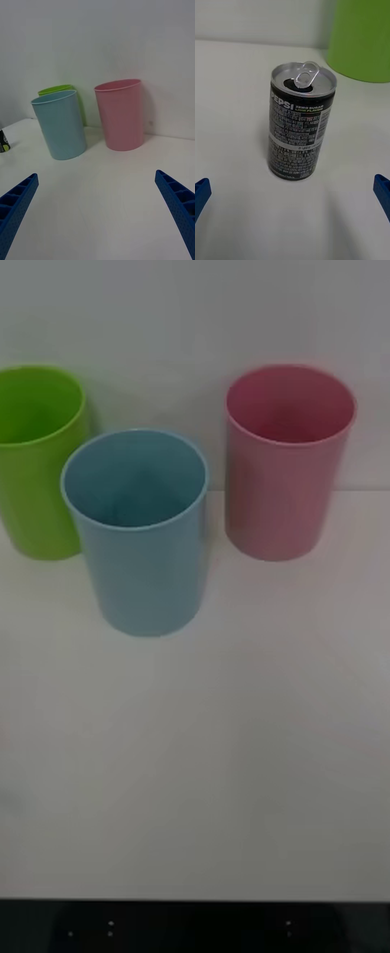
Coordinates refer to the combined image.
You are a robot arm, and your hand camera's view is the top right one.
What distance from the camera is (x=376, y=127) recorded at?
0.30 metres

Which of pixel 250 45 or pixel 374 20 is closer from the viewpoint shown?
pixel 374 20

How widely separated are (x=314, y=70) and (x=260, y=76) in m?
0.22

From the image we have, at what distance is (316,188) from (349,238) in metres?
0.05

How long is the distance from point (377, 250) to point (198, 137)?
0.21 metres

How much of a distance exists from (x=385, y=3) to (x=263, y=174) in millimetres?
301

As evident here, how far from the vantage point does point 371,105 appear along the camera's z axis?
0.34 metres

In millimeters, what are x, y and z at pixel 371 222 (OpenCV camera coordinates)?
(68, 80, 190)

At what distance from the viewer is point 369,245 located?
0.17 meters

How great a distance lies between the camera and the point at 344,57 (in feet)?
1.30

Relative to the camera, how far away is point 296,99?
0.15 m

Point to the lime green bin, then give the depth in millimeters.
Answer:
[381,9], 320 millimeters

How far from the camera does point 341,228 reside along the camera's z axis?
183 mm

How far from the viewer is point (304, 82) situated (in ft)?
0.55

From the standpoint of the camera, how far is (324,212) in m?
0.19

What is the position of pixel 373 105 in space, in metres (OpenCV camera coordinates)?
(0.129, -0.040, 0.345)

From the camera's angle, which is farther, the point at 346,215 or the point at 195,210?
the point at 346,215

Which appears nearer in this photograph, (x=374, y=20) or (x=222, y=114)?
(x=222, y=114)
